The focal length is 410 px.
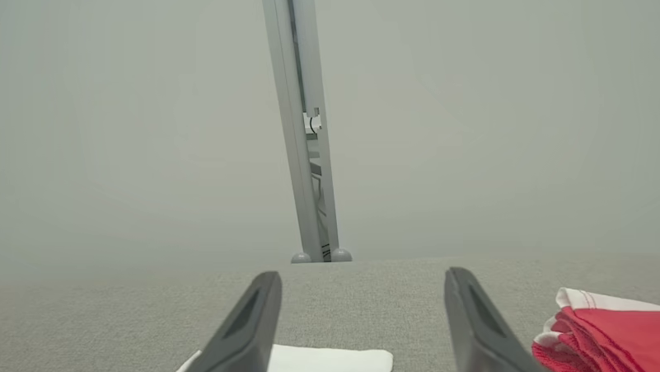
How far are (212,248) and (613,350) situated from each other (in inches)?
27.12

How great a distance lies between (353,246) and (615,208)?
46.0 cm

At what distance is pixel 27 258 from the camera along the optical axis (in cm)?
82.0

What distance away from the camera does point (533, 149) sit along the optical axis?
2.140 feet

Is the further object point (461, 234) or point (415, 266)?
point (461, 234)

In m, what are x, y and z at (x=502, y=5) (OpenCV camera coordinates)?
(0.244, -0.254, 0.599)

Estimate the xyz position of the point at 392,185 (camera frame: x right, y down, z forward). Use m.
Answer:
(0.107, -0.001, 0.702)

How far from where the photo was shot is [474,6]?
605 mm

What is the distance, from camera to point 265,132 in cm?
69.6

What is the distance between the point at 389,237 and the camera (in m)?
0.735

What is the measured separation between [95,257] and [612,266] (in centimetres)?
85.4

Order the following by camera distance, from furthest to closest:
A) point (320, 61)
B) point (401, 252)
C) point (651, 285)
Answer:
point (401, 252)
point (320, 61)
point (651, 285)

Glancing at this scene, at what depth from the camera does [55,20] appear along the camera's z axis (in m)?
0.674

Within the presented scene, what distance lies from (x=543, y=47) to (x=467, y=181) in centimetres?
22.4

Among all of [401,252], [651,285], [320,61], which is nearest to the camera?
[651,285]

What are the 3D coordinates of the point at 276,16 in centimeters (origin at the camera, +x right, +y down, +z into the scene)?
(-7.8, -24.6, 64.3)

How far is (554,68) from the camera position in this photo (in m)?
0.613

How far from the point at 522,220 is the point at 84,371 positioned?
0.657 meters

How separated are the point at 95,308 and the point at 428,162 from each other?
51.1 cm

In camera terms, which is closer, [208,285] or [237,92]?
[208,285]

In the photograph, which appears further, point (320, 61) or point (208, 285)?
point (320, 61)

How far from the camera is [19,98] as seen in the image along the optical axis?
0.718m

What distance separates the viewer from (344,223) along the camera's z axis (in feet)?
2.422
